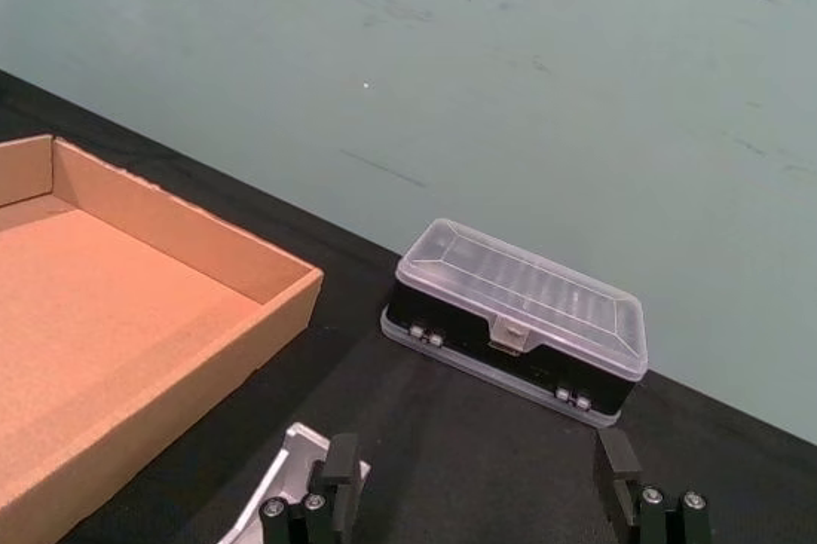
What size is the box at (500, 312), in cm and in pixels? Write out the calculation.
Actual size ≈ 15.0 cm
Edge pixels: (397, 269), (644, 373)
Size in the image = √((644 - 397)² + (373 - 269)²) = 268 px
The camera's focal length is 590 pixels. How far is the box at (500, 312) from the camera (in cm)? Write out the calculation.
Distance from the camera = focal length · actual size / size in the image = 590 · 15.0 / 268 = 33.0 cm
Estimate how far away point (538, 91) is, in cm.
64.4
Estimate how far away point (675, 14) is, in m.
0.574
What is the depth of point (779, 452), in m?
0.383
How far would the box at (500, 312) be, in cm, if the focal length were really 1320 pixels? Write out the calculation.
Distance from the camera = focal length · actual size / size in the image = 1320 · 15.0 / 268 = 73.9 cm
